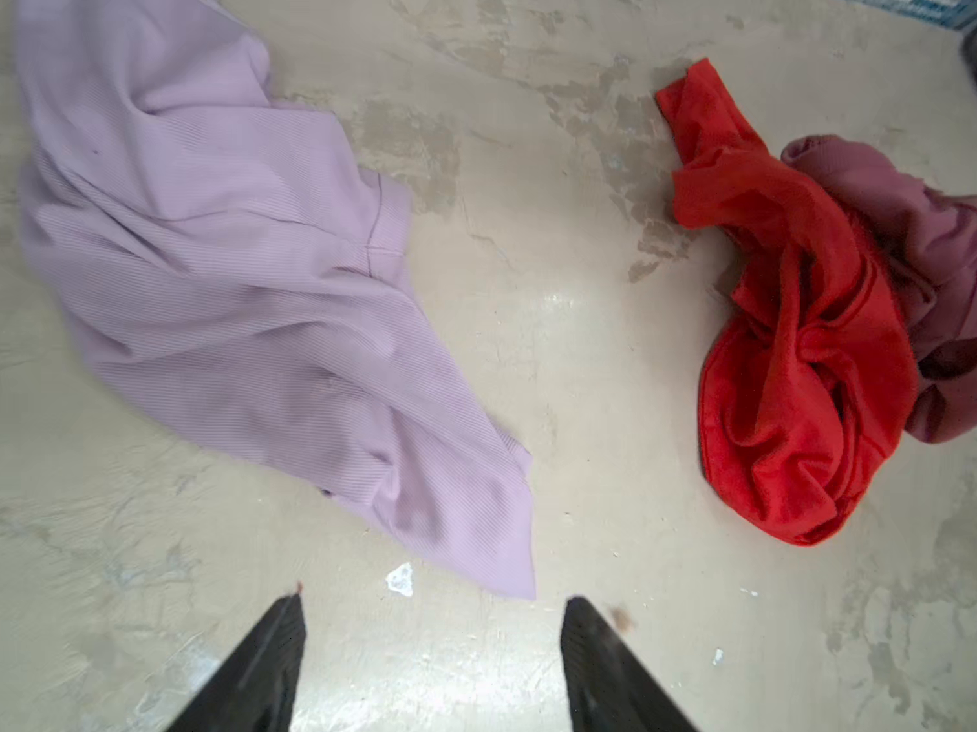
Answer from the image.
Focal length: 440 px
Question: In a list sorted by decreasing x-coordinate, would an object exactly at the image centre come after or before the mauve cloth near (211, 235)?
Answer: before

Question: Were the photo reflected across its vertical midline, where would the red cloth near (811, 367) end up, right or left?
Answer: left

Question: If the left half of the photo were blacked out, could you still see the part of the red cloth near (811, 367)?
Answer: yes

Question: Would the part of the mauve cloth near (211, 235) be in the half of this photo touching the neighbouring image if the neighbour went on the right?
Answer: no

